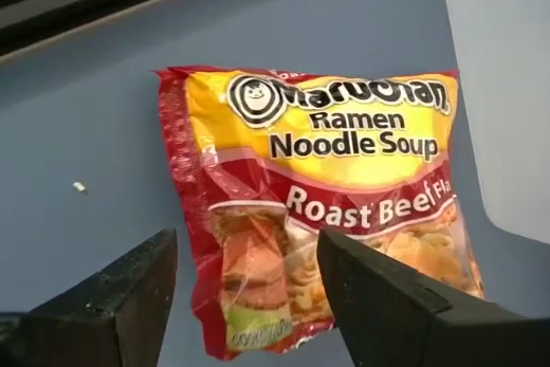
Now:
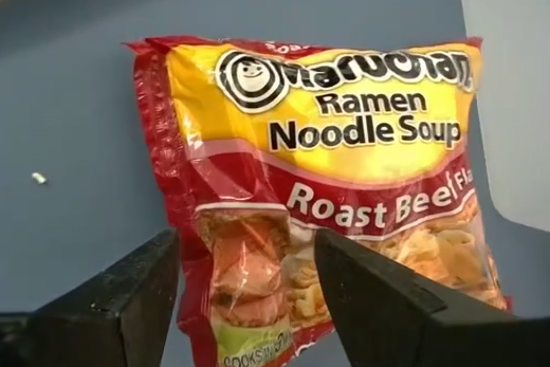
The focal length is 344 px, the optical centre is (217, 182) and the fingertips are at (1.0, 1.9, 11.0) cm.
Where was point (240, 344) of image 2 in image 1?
[247, 323]
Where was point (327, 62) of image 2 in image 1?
[320, 87]
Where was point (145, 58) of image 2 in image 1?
[167, 83]
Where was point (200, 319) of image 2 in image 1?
[211, 305]
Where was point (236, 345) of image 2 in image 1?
[243, 324]
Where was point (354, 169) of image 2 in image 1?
[342, 176]
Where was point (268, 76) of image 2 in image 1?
[269, 97]
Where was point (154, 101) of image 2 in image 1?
[174, 118]
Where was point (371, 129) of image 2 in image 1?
[356, 142]
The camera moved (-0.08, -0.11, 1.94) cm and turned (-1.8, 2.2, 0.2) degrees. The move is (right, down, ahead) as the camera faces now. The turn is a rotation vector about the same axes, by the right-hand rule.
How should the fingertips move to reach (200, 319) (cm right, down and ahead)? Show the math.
Match in image 1: (211, 305)
Lens distortion: small
Corrected for the turn = (211, 305) rotated by (1.8, -2.2, -0.2) degrees = (198, 293)
Disparity in y = 293 - 319 = -26 px
Pixels from centre = 293 - 182 = 111 px
Depth = (focal length * move down - pixels from centre * move ahead) / disparity = (344 * (-0.11) - 111 * 1.94) / (-26) = (-37.84 - 215.34) / (-26) = -253.18 / (-26) = 9.7 cm
Right of the camera = (x - centre x) * depth / focal length = (200 - 217) * 9.7 / 344 = -0.5 cm
Down from the camera = (y - centre y) * depth / focal length = (319 - 182) * 9.7 / 344 = 3.9 cm
Offset = (right, down, depth) - fingertips = (-0.5, 3.9, 9.7) - (1.0, 1.9, 11.0) = (-1.5, 2.0, -1.3) cm
Between the fingers? maybe
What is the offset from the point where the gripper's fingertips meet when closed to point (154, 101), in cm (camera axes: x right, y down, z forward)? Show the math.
Match in image 1: (174, 118)
Lens distortion: small
Corrected for the turn = (174, 118) rotated by (1.8, -2.2, -0.2) degrees = (160, 107)
Disparity in x = 160 - 154 = 6 px, too small to triangulate
Depth ≈ 10.5 cm
Right of the camera = (x - centre x) * depth / focal length = (154 - 217) * 10.5 / 344 = -1.9 cm
Down from the camera = (y - centre y) * depth / focal length = (101 - 182) * 10.5 / 344 = -2.5 cm
Offset = (right, down, depth) - fingertips = (-1.9, -2.5, 10.5) - (1.0, 1.9, 11.0) = (-2.9, -4.4, -0.5) cm
Between the fingers? no
